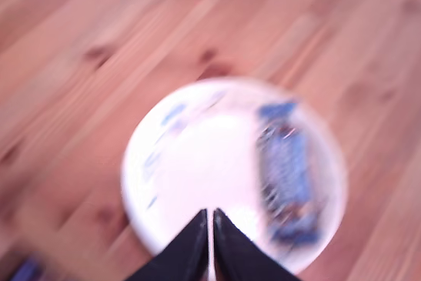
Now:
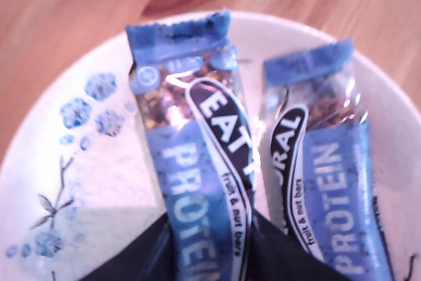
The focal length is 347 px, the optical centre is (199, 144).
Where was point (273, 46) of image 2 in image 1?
[261, 101]
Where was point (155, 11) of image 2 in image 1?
[202, 81]
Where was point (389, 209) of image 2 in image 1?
[312, 182]
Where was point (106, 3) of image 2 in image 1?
[177, 74]
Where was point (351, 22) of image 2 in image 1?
[300, 99]
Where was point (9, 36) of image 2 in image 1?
[124, 83]
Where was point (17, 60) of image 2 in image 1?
[127, 95]
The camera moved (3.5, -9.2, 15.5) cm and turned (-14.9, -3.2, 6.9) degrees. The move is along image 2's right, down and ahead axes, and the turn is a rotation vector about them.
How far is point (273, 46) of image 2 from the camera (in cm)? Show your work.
Same point in image 1: (261, 101)
Lens distortion: small
With the camera's turn undone = (261, 101) rotated by (14.9, 3.2, -6.9) degrees = (275, -6)
Disparity in y = -6 - 46 = -52 px
Pixels from centre = -6 - 144 = -150 px
Depth = (focal length × move down - pixels from centre × move ahead) / disparity = (347 × (-9.2) - (-150) × 15.5) / (-52) = (-3192.4 - (-2325)) / (-52) = -867.4 / (-52) = 16.7 cm
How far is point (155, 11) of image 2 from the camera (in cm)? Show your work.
Same point in image 1: (202, 81)
Lens distortion: small
With the camera's turn undone = (202, 81) rotated by (14.9, 3.2, -6.9) degrees = (209, -20)
Disparity in x = 209 - 155 = 54 px
Pixels from centre = 209 - 199 = 10 px
Depth = (focal length × move right - pixels from centre × move ahead) / disparity = (347 × 3.5 - 10 × 15.5) / 54 = (1214.5 - 155) / 54 = 1059.5 / 54 = 19.6 cm
